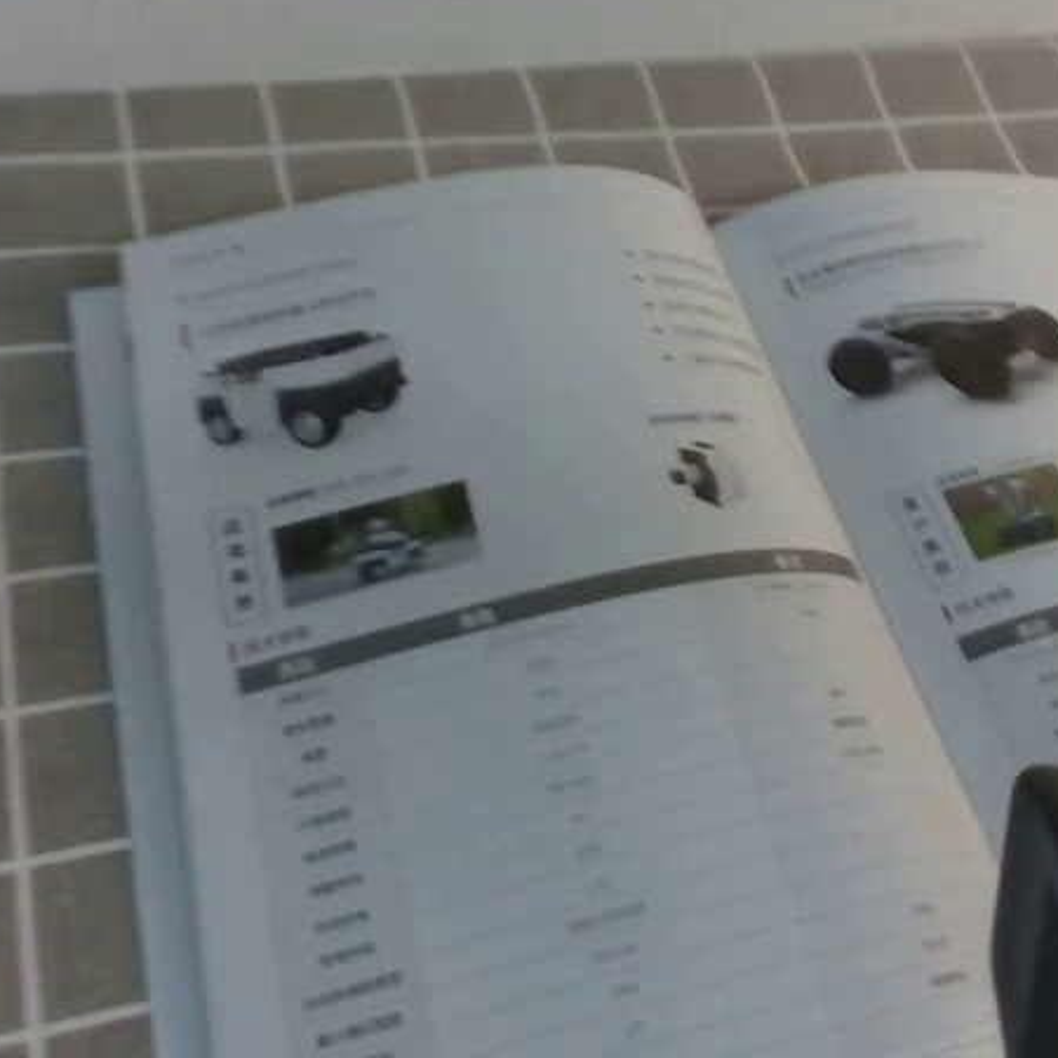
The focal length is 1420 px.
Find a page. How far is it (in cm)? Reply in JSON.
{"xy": [567, 765], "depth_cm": 34.5}
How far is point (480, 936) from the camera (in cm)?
32.5
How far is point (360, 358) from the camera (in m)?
0.406
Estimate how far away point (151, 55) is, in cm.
49.0
